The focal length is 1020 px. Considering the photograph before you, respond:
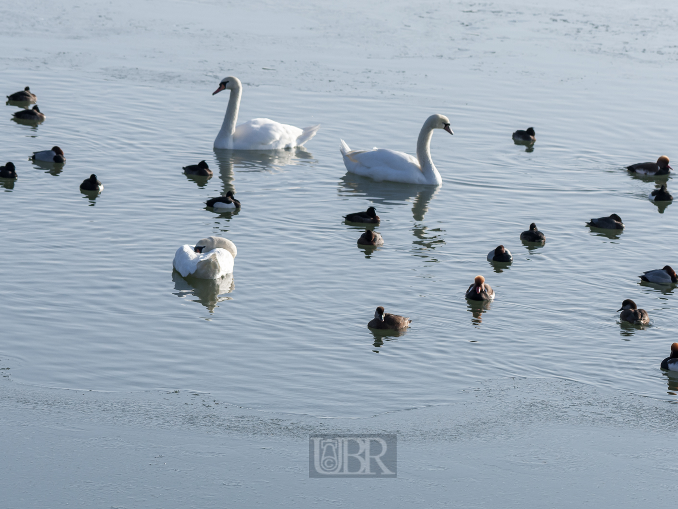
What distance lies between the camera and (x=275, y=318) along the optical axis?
13.8 meters

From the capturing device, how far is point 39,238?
652 inches

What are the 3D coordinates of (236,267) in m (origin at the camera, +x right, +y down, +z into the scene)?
(-1.62, 0.20, 16.00)

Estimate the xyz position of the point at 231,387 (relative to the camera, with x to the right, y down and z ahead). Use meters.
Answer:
(-1.23, 1.52, 11.64)

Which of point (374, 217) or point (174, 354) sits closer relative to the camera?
point (174, 354)

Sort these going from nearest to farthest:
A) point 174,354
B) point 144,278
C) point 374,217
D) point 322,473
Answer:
point 322,473
point 174,354
point 144,278
point 374,217

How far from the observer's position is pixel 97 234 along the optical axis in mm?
17009

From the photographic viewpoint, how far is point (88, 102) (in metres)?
25.1

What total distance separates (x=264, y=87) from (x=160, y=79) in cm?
294

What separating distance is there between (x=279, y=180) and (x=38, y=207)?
5241mm

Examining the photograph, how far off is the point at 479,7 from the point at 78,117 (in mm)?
18515

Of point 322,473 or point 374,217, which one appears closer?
point 322,473

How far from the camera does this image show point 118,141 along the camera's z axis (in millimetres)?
22349

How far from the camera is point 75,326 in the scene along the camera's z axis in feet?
43.2

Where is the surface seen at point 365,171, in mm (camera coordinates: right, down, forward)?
(576, -1768, 21744)

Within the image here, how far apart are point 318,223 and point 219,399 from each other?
7.44m

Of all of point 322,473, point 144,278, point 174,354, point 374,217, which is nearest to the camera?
point 322,473

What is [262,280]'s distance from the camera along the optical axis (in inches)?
603

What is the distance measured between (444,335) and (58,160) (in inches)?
422

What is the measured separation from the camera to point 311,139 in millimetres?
24949

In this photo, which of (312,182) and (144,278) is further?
(312,182)

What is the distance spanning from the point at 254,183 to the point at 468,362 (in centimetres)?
960

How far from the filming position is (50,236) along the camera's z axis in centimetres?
1675
